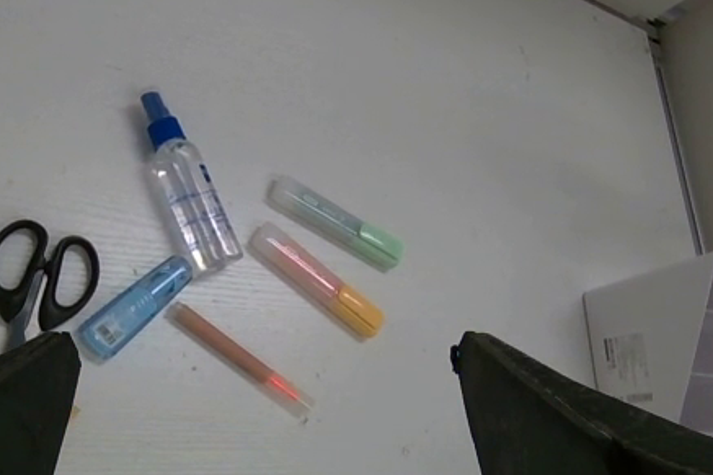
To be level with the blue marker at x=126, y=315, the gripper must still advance 14.4 cm.
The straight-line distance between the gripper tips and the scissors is 26.5 cm.
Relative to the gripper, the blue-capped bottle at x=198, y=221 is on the left.
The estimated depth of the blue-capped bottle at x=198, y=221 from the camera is 41.9 cm.
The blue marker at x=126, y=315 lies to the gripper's left.
